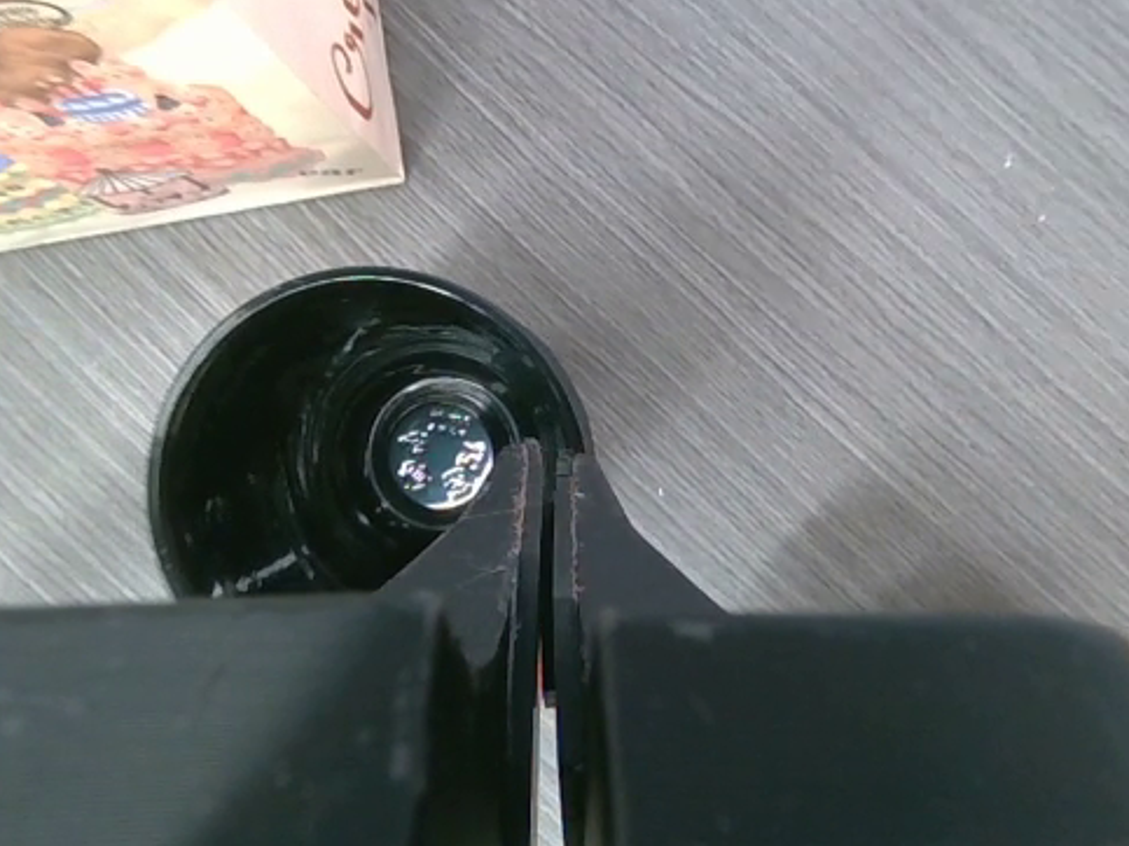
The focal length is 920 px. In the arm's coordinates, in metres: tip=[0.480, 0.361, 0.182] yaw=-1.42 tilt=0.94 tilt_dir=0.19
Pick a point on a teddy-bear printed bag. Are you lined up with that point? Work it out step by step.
Teddy-bear printed bag: at (80, 61)
Spot straight below the gripper: (582, 450)
Error right in the image: about -0.102 m
Error up in the image: about 0.082 m
Image right, in the arm's axes = (cos(yaw), sin(yaw)) = (cos(-1.42), sin(-1.42)) = (0.150, -0.989)
Image up, in the arm's axes = (-sin(yaw), cos(yaw)) = (0.989, 0.150)
Move = error right * image right + error up * image up = -0.102 * (0.150, -0.989) + 0.082 * (0.989, 0.150) = (0.066, 0.113) m
Target = tip + move = (0.480, 0.361) + (0.066, 0.113) = (0.546, 0.474) m
Distance to move = sqrt(0.066^2 + 0.113^2) = 0.131 m
Lined up (within 0.02 m)? 0.131 >= 0.02, so no
